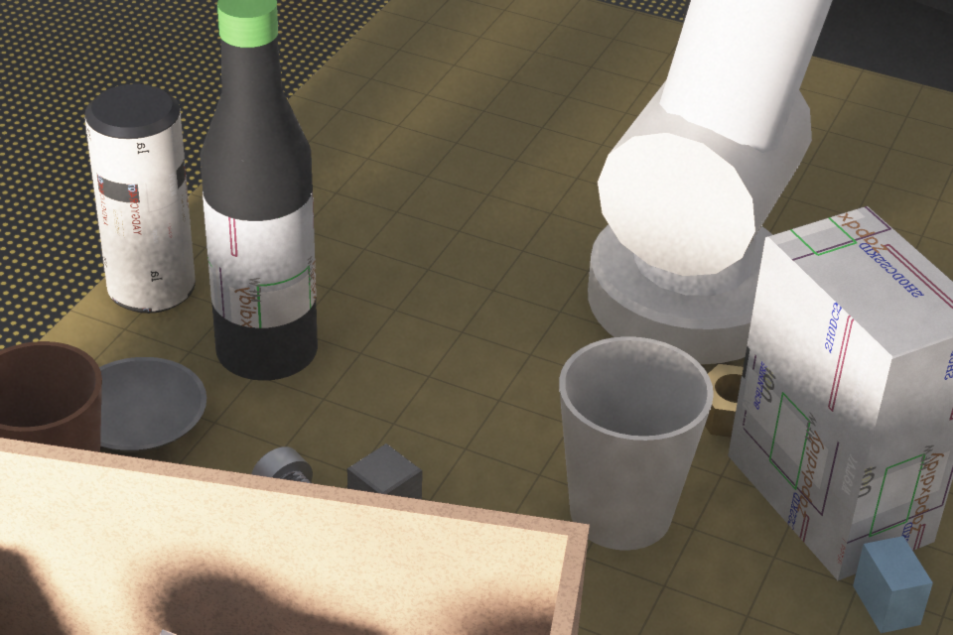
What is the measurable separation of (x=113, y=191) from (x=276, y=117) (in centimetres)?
13.3

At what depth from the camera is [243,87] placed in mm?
915

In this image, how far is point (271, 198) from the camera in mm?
945

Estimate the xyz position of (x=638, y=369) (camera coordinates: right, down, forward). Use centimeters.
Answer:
(8.5, 2.7, 93.2)

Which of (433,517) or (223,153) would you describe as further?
(223,153)

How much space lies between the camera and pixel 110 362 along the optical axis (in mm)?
1010

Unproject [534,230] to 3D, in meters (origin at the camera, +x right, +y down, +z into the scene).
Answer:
(0.038, -0.056, 1.145)

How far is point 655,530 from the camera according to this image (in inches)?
36.51

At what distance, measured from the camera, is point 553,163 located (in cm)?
120.4

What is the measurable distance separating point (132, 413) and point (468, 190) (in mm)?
296

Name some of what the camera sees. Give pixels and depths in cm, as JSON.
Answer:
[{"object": "box", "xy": [849, 388], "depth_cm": 86.1}, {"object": "can", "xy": [141, 196], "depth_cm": 100.9}]

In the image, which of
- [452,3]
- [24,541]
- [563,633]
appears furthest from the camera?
[452,3]

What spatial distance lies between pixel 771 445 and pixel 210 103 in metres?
1.665

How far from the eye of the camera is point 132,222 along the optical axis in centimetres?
102.0

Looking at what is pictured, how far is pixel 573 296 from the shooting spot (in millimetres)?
1095

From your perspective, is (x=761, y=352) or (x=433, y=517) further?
(x=761, y=352)

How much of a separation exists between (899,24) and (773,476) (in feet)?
4.648

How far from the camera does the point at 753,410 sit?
0.949 metres
